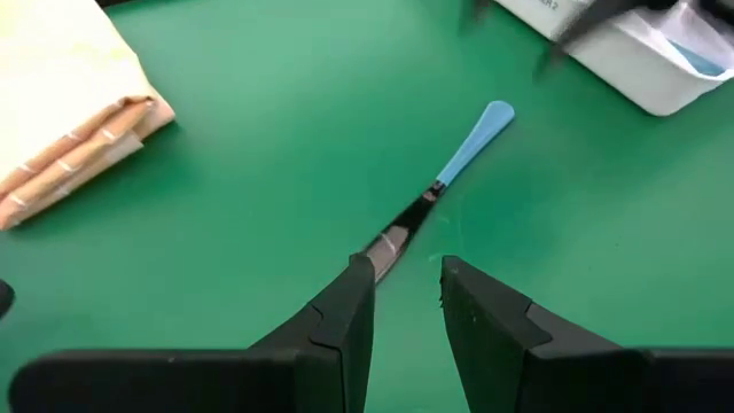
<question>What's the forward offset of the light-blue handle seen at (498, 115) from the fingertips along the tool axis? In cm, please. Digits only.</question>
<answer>20</answer>
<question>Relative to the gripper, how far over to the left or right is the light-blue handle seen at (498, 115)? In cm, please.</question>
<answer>right: 9</answer>
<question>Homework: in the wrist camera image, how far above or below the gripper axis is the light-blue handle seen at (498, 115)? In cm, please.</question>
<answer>up: 3</answer>
